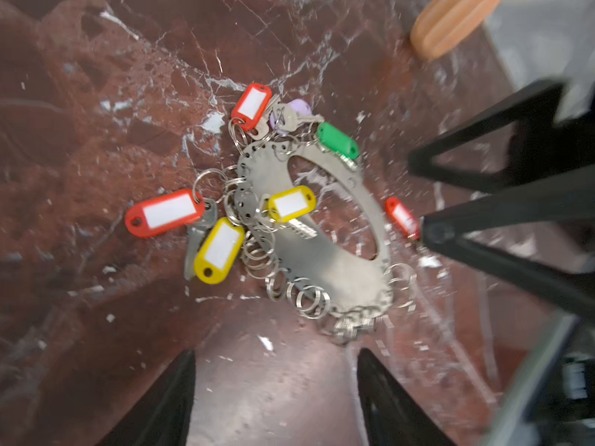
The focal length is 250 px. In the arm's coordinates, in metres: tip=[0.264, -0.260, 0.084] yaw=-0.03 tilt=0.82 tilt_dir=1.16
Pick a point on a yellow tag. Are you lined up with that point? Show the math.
Yellow tag: at (218, 251)
Where the gripper would land if lowered straight down: (227, 337)
Gap right in the picture ≈ -0.011 m
Gap up in the picture ≈ 0.051 m
Picture right, in the arm's axes = (cos(yaw), sin(yaw)) = (cos(-0.03), sin(-0.03)) = (1.000, -0.030)
Picture up, in the arm's axes = (-sin(yaw), cos(yaw)) = (0.030, 1.000)
Move = gap right × picture right + gap up × picture up = -0.011 × (1.000, -0.030) + 0.051 × (0.030, 1.000) = (-0.009, 0.051) m
Target = tip + move = (0.264, -0.260) + (-0.009, 0.051) = (0.255, -0.209) m
Distance to move = √((-0.009)² + 0.051²) = 0.052 m
Lined up (within 0.02 m)? 0.052 ≥ 0.02, so no
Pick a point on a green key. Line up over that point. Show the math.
Green key: at (332, 136)
Where the gripper would land if lowered straight down: (227, 337)
Gap right in the picture ≈ 0.091 m
Gap up in the picture ≈ 0.160 m
Picture right, in the arm's axes = (cos(yaw), sin(yaw)) = (cos(-0.03), sin(-0.03)) = (1.000, -0.030)
Picture up, in the arm's axes = (-sin(yaw), cos(yaw)) = (0.030, 1.000)
Move = gap right × picture right + gap up × picture up = 0.091 × (1.000, -0.030) + 0.160 × (0.030, 1.000) = (0.096, 0.157) m
Target = tip + move = (0.264, -0.260) + (0.096, 0.157) = (0.360, -0.103) m
Distance to move = √(0.096² + 0.157²) = 0.184 m
Lined up before moving (within 0.02 m)? 0.184 ≥ 0.02, so no
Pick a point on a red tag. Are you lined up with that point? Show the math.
Red tag: at (156, 216)
Where the gripper would land if lowered straight down: (227, 337)
Gap right in the picture ≈ -0.050 m
Gap up in the picture ≈ 0.071 m
Picture right, in the arm's axes = (cos(yaw), sin(yaw)) = (cos(-0.03), sin(-0.03)) = (1.000, -0.030)
Picture up, in the arm's axes = (-sin(yaw), cos(yaw)) = (0.030, 1.000)
Move = gap right × picture right + gap up × picture up = -0.050 × (1.000, -0.030) + 0.071 × (0.030, 1.000) = (-0.048, 0.072) m
Target = tip + move = (0.264, -0.260) + (-0.048, 0.072) = (0.216, -0.188) m
Distance to move = √((-0.048)² + 0.072²) = 0.087 m
Lined up (within 0.02 m)? 0.087 ≥ 0.02, so no
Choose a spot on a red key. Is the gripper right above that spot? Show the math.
Red key: at (396, 209)
Where the gripper would land if lowered straight down: (227, 337)
Gap right in the picture ≈ 0.165 m
Gap up in the picture ≈ 0.102 m
Picture right, in the arm's axes = (cos(yaw), sin(yaw)) = (cos(-0.03), sin(-0.03)) = (1.000, -0.030)
Picture up, in the arm's axes = (-sin(yaw), cos(yaw)) = (0.030, 1.000)
Move = gap right × picture right + gap up × picture up = 0.165 × (1.000, -0.030) + 0.102 × (0.030, 1.000) = (0.168, 0.097) m
Target = tip + move = (0.264, -0.260) + (0.168, 0.097) = (0.432, -0.163) m
Distance to move = √(0.168² + 0.097²) = 0.194 m
Lined up (within 0.02 m)? 0.194 ≥ 0.02, so no
